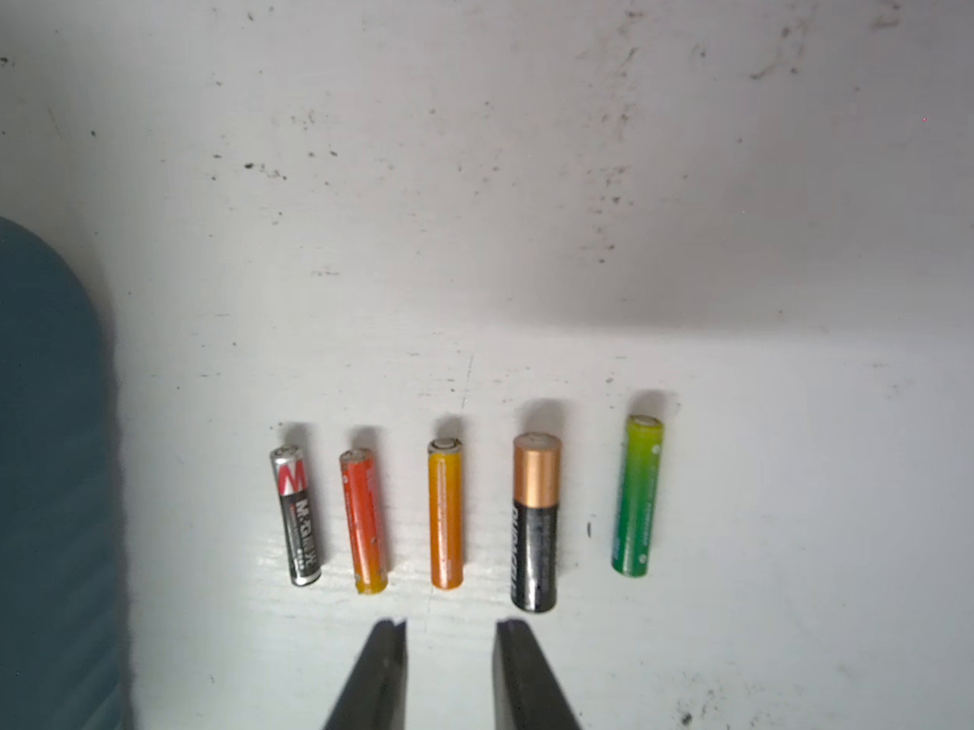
> Give the distance from the end effector fingertips to the storage box @ <0, 415>. Answer in mm.
119 mm
